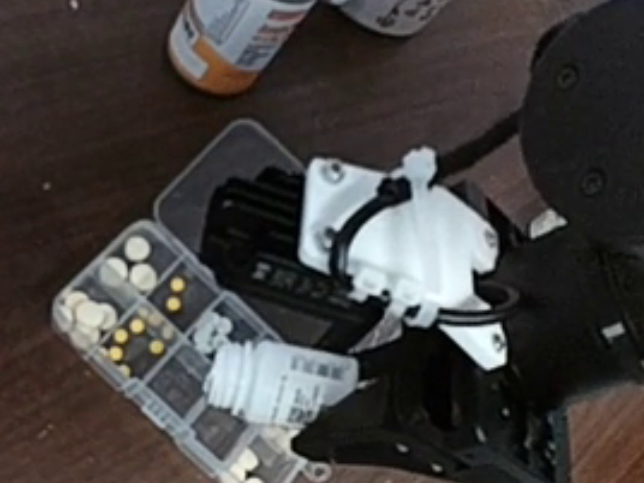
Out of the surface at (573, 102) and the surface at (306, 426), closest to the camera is the surface at (573, 102).
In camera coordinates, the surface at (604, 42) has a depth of 0.173 m.
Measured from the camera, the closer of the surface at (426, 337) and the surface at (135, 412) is the surface at (426, 337).
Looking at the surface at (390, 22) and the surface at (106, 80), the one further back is the surface at (390, 22).
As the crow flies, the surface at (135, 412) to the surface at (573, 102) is 0.234 m.
